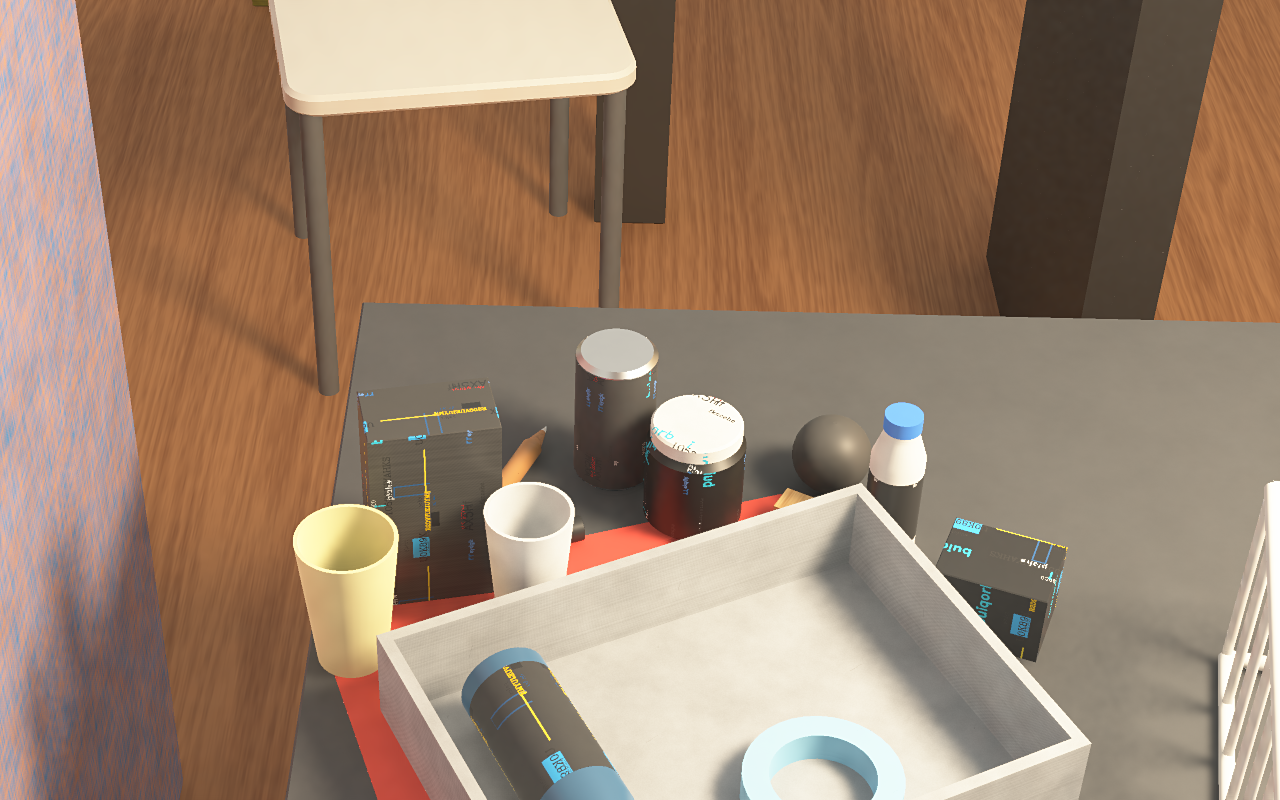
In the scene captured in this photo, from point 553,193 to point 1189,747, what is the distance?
185.2cm

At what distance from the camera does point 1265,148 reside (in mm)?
3530

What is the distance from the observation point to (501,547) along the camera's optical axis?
5.229 feet

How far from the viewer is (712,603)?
66.46 inches

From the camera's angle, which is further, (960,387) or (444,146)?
(444,146)

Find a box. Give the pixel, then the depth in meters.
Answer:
(433, 481), 1.618 meters

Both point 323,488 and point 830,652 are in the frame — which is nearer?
point 830,652

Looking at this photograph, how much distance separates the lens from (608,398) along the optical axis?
1737 millimetres

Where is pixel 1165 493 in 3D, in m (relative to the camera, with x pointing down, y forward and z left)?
(0.077, 1.822, -0.435)

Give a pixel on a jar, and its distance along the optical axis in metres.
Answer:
[694,466], 1.705 metres

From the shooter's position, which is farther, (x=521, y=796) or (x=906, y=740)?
(x=906, y=740)

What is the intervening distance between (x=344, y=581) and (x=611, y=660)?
0.219 m

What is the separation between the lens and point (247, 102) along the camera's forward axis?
3.537m

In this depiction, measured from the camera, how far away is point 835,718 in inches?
61.83

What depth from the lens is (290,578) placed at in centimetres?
266.3

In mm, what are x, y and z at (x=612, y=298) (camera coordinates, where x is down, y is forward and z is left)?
(-136, 2943, 37)

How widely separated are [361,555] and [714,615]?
0.274 meters

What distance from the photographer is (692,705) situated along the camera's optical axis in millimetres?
1609

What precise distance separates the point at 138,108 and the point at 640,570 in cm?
212.9
